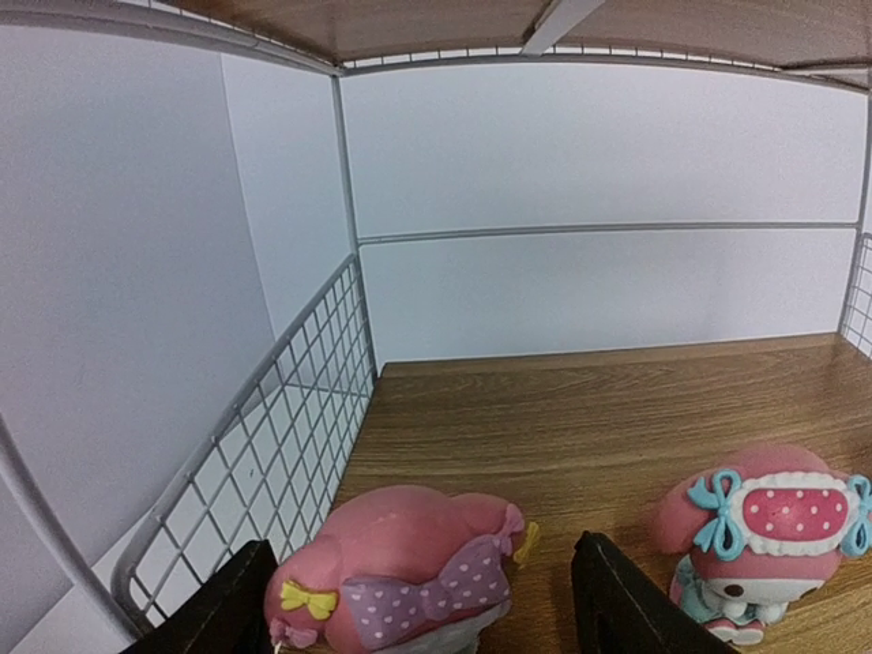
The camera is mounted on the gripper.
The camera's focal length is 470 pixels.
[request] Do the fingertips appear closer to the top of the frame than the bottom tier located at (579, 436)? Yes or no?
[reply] no
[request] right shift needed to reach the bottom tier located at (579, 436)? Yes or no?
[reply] yes
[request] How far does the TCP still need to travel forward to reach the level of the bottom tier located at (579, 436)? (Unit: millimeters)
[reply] 82 mm
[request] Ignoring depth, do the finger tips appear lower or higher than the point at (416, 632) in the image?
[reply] higher
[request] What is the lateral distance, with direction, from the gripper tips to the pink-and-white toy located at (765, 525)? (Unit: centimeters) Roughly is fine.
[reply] right by 7 cm
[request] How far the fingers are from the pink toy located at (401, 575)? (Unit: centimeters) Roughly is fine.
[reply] 2 cm
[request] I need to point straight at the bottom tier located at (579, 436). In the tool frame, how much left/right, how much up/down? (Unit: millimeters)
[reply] right by 65 mm, down by 33 mm
